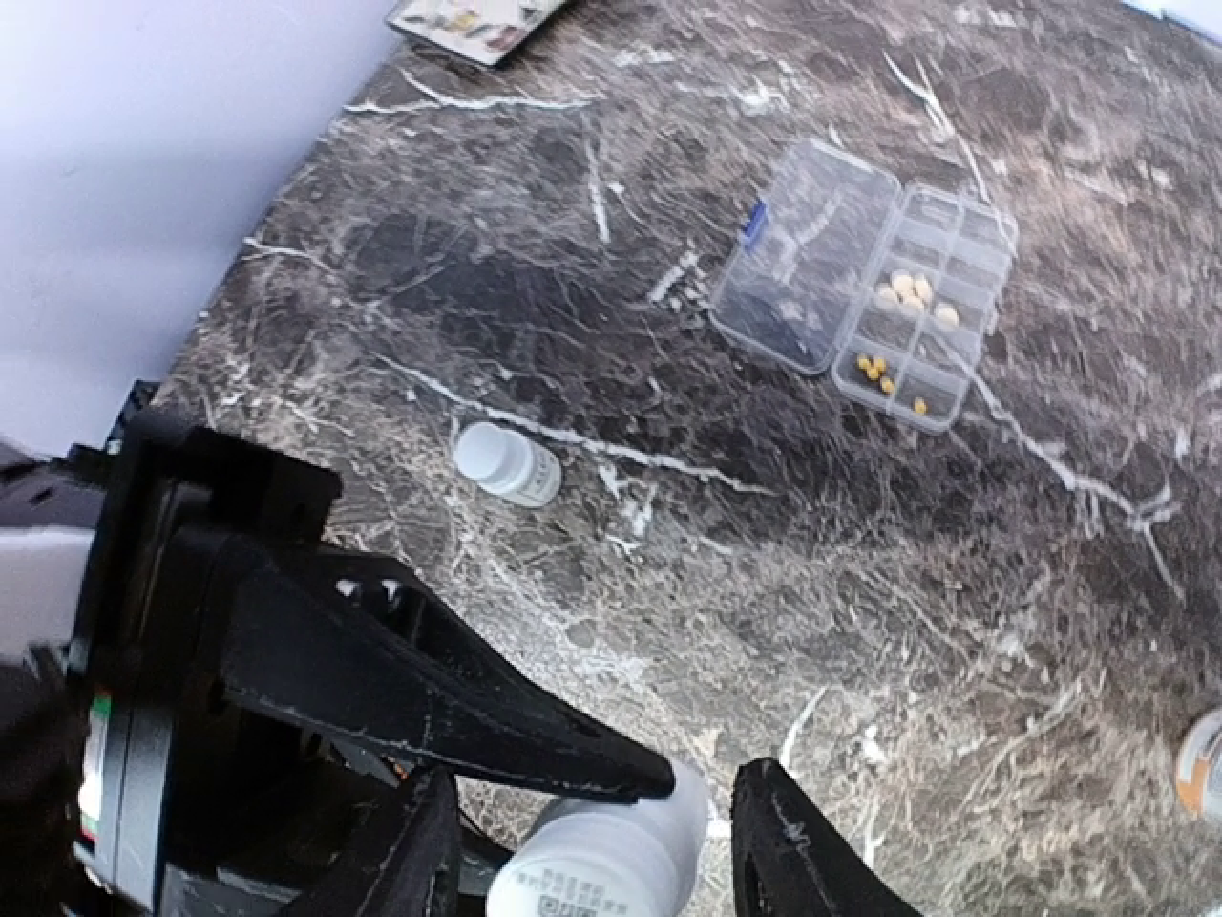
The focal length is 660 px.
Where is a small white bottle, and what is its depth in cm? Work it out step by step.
Position in the image: (510, 467)
Edges: (493, 494), (523, 434)
Size in pixels = sqrt((523 - 493)^2 + (494 - 434)^2) = 67 px
True size: about 3.3 cm
Depth = focal length * true size / size in pixels = 660 * 3.3 / 67 = 32.5 cm
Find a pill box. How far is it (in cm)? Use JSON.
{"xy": [837, 228], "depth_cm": 33.2}
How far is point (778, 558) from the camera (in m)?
0.304
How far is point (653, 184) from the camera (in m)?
0.385
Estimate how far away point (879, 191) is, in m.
0.328
